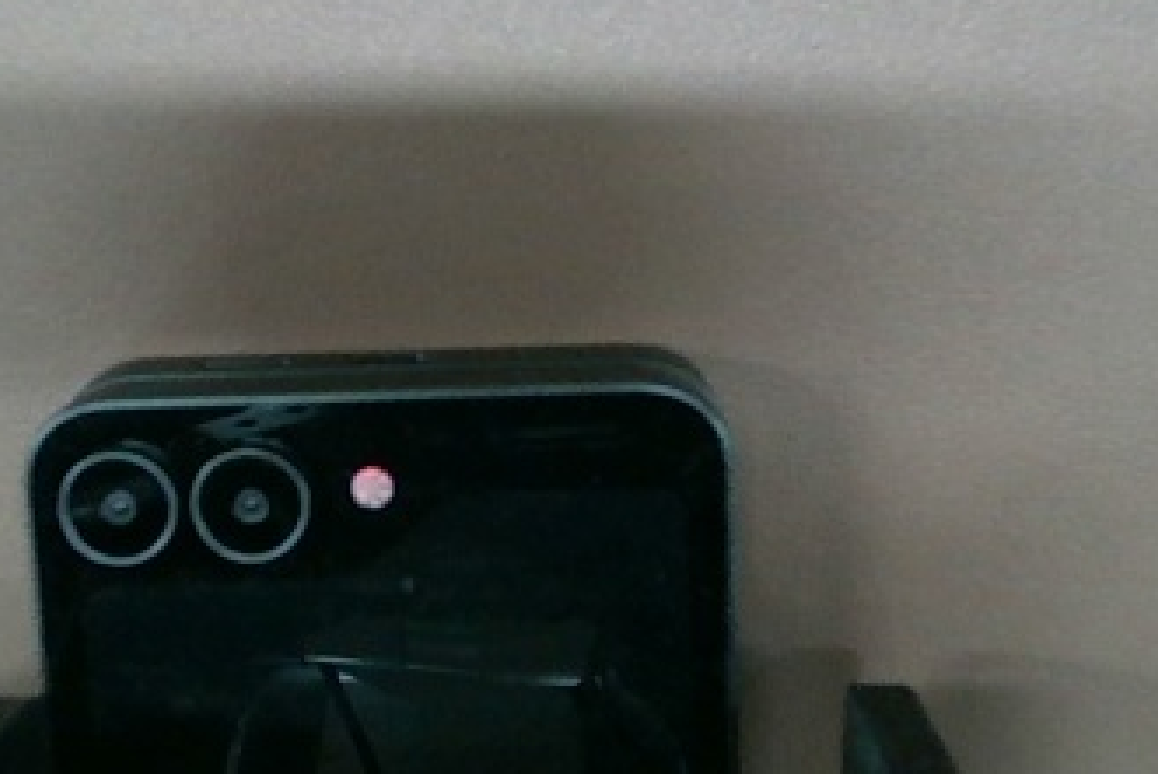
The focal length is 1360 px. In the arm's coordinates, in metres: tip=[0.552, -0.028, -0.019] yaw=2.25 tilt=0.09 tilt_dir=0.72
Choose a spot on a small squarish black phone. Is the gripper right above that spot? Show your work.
Small squarish black phone: at (383, 663)
Where the gripper would land: (447, 713)
Gap right in the picture ≈ -0.004 m
Gap up in the picture ≈ 0.022 m
Picture right, in the arm's axes = (cos(yaw), sin(yaw)) = (cos(2.25), sin(2.25)) = (-0.628, 0.778)
Picture up, in the arm's axes = (-sin(yaw), cos(yaw)) = (-0.778, -0.628)
Move = gap right × picture right + gap up × picture up = -0.004 × (-0.628, 0.778) + 0.022 × (-0.778, -0.628) = (-0.015, -0.017) m
Goal = tip + move = (0.552, -0.028) + (-0.015, -0.017) = (0.537, -0.045) m
Length of the move = √((-0.015)² + (-0.017)²) = 0.023 m
Lined up (within 0.02 m)? 0.023 ≥ 0.02, so no
